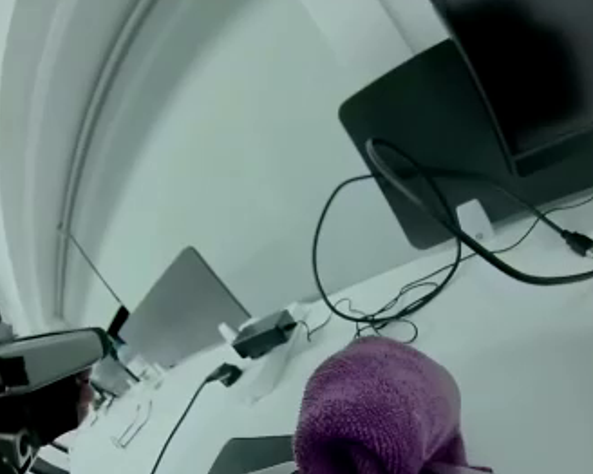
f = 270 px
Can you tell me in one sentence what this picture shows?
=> A tilted view of a white work surface with a bunched purple cloth in front, looping black cables, and dark and grey panels behind.
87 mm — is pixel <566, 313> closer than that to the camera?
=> No
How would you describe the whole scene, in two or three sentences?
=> The camera looks at a slant across a pale surface scattered with black cables and a small black box. A textured purple cloth is bunched up at the bottom, and part of a mechanical device pokes in at the lower left. A pale wall, a grey panel and a large dark screen-like object fill the background.
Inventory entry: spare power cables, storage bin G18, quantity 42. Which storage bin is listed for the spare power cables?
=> The spare power cables are listed in storage bin G18.
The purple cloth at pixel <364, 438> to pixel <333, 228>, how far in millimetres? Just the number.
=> 703
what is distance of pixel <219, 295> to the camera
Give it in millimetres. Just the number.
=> 652
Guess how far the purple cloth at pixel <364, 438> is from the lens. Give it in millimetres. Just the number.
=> 61
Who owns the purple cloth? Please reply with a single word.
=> Unknown
